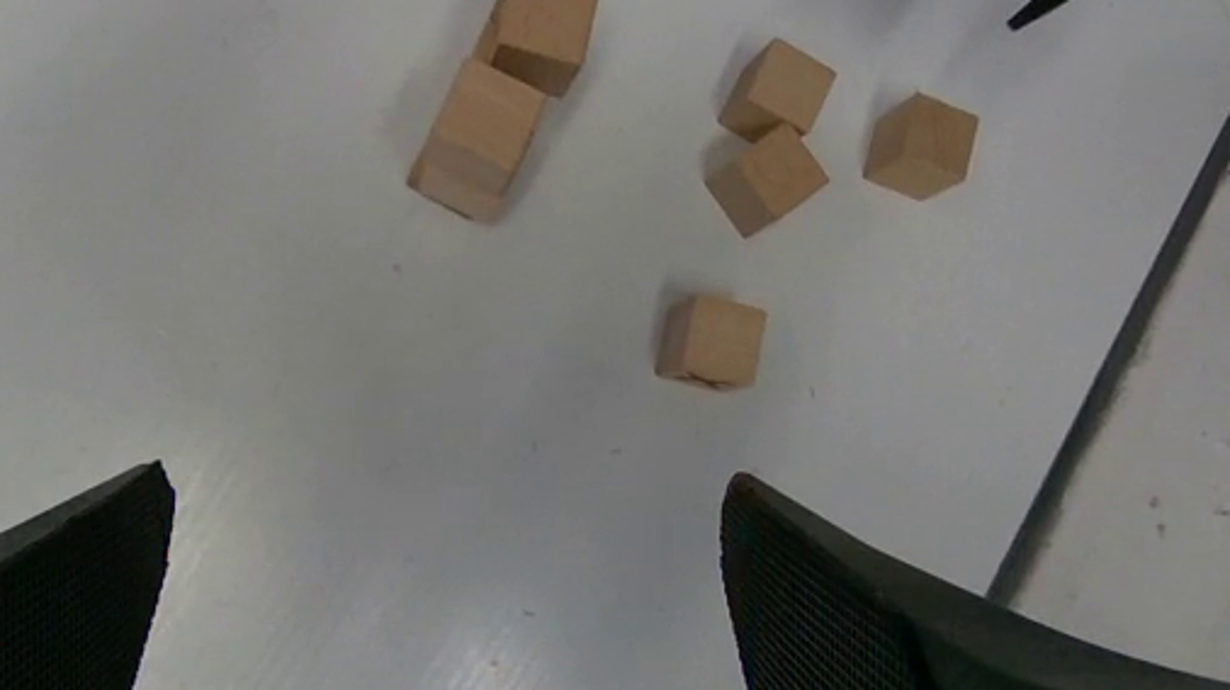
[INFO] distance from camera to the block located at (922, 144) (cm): 38
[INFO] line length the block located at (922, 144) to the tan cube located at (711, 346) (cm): 13
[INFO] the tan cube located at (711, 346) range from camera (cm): 36
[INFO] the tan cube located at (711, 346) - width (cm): 4
